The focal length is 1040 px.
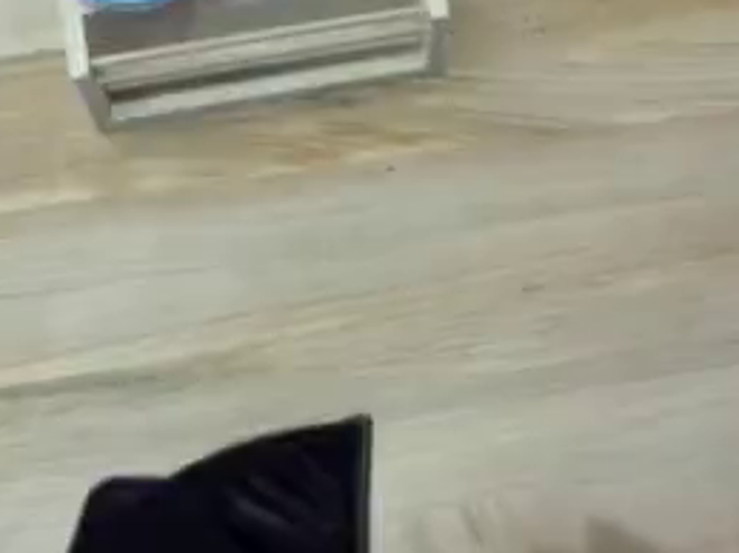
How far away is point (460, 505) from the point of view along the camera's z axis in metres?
0.480

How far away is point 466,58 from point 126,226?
0.201 m

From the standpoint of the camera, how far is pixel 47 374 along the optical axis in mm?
502

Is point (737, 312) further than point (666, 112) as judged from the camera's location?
No

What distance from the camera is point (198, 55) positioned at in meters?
0.515

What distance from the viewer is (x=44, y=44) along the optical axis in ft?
1.870

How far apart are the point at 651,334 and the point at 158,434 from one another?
0.245 meters

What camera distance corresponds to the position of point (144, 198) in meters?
0.537

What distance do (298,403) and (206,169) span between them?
0.441 feet

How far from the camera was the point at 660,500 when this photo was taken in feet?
1.577

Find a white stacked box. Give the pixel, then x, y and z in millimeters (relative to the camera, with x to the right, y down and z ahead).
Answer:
(249, 7), at (-59, -132, 526)

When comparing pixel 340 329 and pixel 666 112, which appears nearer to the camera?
pixel 340 329

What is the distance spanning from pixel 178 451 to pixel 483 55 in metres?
0.265

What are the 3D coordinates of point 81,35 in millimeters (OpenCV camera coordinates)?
(-139, -115, 512)

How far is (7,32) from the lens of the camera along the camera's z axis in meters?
0.573

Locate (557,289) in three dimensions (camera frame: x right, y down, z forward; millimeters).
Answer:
(94, 7, 520)

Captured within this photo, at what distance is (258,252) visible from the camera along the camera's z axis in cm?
52.6

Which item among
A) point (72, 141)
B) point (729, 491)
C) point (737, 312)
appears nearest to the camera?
point (729, 491)
